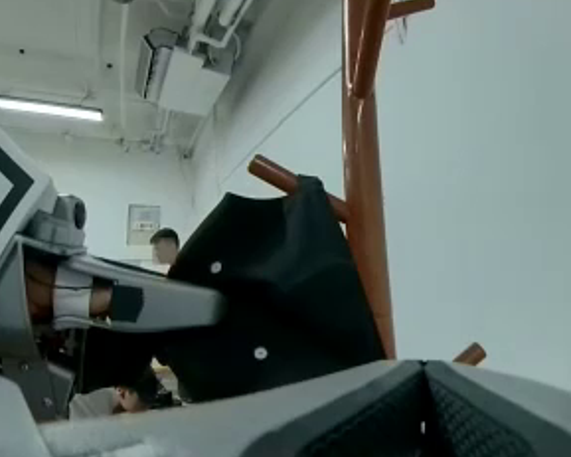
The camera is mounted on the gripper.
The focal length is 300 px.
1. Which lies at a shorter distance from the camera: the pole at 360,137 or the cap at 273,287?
cap
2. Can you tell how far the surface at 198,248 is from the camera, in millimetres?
195
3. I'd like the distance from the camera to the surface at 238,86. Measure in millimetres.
2724
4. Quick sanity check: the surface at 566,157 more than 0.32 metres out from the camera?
Yes.
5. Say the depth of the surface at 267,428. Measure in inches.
2.7
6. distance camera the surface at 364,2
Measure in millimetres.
263
